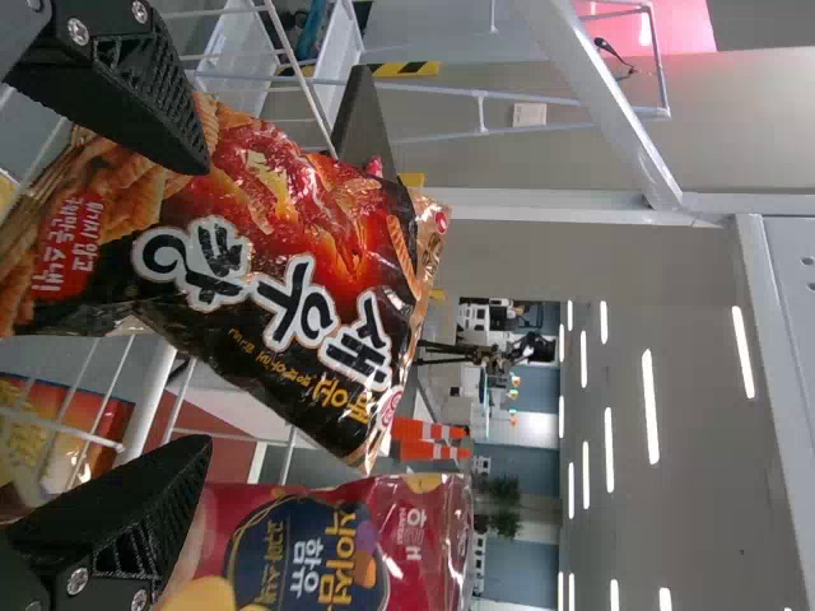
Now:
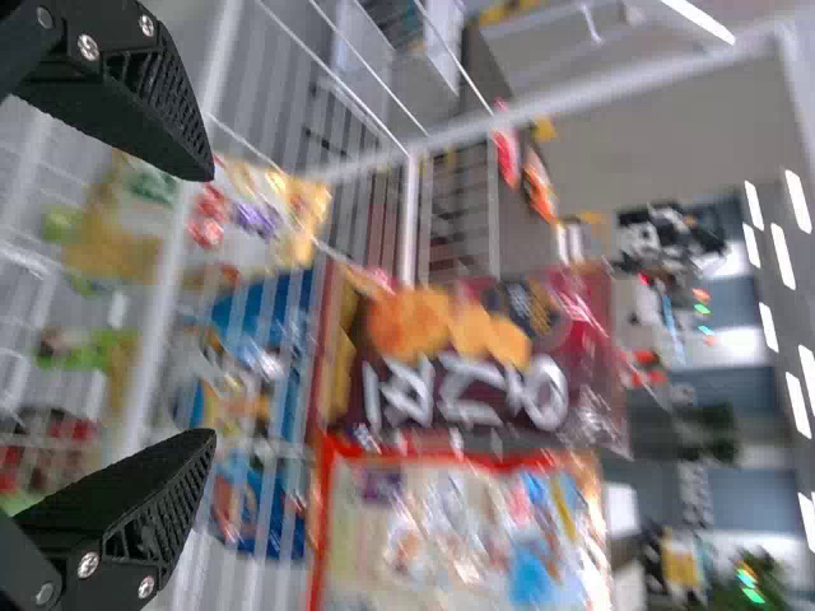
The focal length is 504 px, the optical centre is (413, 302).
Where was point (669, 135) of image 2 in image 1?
[525, 237]
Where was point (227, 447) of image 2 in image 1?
out of view
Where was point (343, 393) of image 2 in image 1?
out of view
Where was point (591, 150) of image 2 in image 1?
[453, 231]
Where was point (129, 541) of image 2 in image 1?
on the gripper
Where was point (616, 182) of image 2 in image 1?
[469, 267]
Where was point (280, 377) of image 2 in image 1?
out of view
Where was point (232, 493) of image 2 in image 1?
out of view
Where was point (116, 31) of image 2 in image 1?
on the gripper
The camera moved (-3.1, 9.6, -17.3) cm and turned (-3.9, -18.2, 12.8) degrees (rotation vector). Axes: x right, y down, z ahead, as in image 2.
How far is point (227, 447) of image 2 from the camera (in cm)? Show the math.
Match in image 1: out of view, so can't triangulate
Depth ≈ 45.3 cm
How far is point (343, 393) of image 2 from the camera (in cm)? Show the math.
Match in image 1: out of view, so can't triangulate
Depth ≈ 37.3 cm
